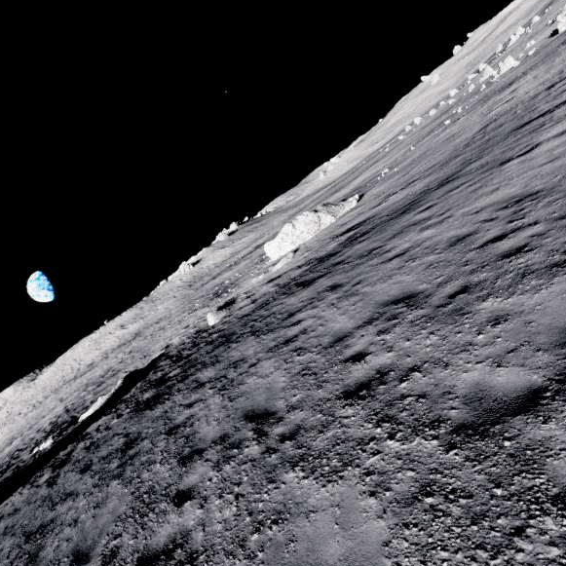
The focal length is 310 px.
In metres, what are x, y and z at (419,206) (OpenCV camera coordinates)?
(5.97, -3.38, 13.81)

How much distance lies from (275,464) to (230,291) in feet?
83.4

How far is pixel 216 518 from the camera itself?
4.60m

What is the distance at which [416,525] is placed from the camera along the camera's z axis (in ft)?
9.82

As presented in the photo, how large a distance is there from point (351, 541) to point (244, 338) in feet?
31.4

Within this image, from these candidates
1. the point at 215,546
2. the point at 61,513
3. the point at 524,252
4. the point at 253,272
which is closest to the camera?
the point at 215,546

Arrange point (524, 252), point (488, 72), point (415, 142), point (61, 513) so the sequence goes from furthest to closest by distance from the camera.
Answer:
point (488, 72) > point (415, 142) > point (61, 513) > point (524, 252)

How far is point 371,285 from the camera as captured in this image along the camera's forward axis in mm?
9144

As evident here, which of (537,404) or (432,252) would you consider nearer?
(537,404)

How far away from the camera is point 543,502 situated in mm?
2606

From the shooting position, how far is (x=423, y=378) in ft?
15.3

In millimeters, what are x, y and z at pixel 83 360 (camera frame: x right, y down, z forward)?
(-43805, 17056, 67346)

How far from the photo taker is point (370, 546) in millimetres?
3064

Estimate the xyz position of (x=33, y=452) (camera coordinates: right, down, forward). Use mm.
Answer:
(-15523, 10533, 19061)

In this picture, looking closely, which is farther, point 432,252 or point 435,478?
point 432,252

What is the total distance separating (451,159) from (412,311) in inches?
600

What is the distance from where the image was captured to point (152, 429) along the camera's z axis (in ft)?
31.6

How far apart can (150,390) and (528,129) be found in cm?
1998

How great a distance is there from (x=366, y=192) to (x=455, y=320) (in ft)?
90.7

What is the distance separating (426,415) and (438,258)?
16.5 feet

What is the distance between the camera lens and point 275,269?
24.1 m

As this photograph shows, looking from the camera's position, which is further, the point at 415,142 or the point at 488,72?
the point at 488,72

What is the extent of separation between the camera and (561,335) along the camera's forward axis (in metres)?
3.85
